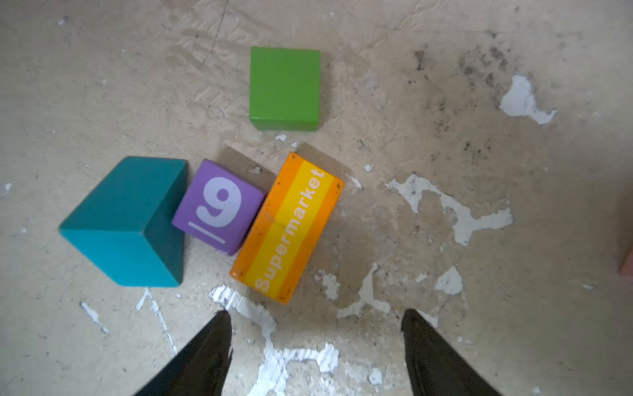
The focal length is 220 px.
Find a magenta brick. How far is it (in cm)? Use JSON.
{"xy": [221, 204], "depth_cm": 9.5}
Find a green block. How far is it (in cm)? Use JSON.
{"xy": [284, 70], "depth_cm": 9.6}
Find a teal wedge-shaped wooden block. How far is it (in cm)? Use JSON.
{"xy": [119, 228], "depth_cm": 8.1}
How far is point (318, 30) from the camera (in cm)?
11.2
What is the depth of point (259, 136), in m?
0.111
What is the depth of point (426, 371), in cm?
7.6
